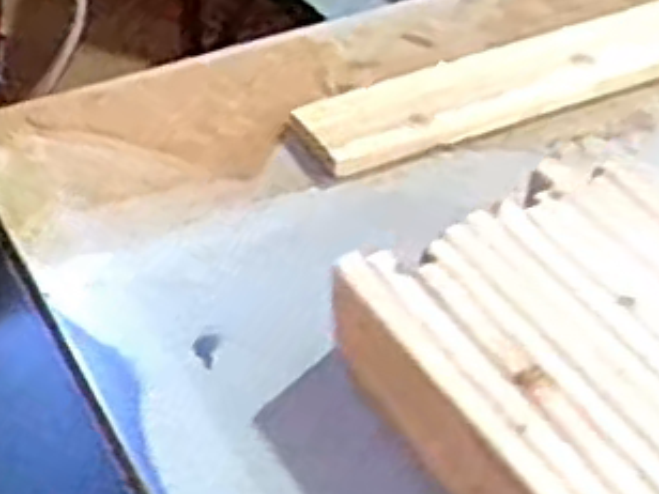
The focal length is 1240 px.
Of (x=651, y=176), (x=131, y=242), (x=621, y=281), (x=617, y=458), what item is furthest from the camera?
(x=651, y=176)

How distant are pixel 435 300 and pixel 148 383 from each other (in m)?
0.20

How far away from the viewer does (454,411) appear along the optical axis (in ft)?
2.37

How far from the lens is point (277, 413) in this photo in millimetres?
811

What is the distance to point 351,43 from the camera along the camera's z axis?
1133 millimetres

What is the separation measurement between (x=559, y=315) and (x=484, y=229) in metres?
0.09

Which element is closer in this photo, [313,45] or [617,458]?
[617,458]

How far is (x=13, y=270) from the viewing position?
904 mm

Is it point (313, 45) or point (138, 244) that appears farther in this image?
point (313, 45)

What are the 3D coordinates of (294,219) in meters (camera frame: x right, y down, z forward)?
(-0.028, -0.021, 0.972)

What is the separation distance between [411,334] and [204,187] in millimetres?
296

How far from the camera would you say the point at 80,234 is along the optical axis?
0.92 meters

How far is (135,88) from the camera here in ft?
3.42

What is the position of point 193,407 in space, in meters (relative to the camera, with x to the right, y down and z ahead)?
(-0.090, 0.107, 0.821)

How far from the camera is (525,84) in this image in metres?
1.08

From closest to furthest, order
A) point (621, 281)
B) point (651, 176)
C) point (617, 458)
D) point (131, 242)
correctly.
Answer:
point (617, 458), point (621, 281), point (131, 242), point (651, 176)

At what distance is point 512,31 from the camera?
1.19 meters

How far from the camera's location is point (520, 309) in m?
0.78

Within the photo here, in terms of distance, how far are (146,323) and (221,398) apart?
0.08 meters

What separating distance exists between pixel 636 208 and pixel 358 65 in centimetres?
32.5

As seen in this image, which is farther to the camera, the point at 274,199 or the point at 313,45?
the point at 313,45

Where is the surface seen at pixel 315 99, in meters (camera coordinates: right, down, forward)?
(-0.013, -0.123, 1.064)

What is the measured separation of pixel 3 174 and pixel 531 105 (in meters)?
0.44
